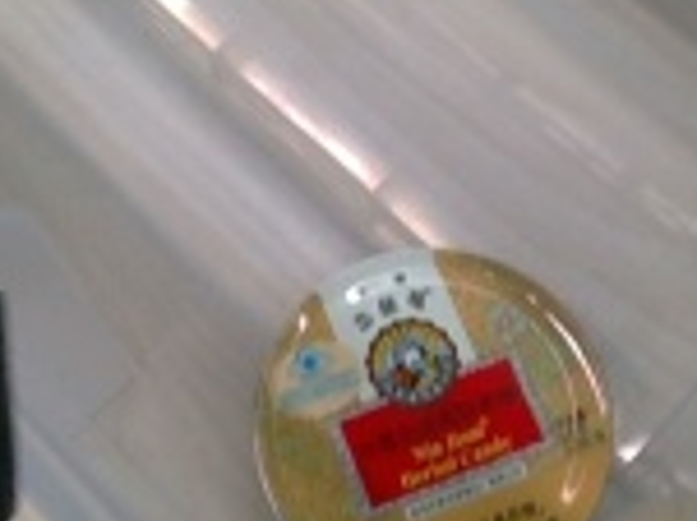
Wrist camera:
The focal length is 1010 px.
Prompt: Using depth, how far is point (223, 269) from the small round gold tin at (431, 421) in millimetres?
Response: Going straight from point (223, 269) to the small round gold tin at (431, 421) covers 66 mm.

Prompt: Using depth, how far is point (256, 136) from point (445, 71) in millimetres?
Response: Going straight from point (256, 136) to point (445, 71) covers 51 mm.

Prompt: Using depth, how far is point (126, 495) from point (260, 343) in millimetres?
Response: Going straight from point (126, 495) to point (260, 343) covers 44 mm.

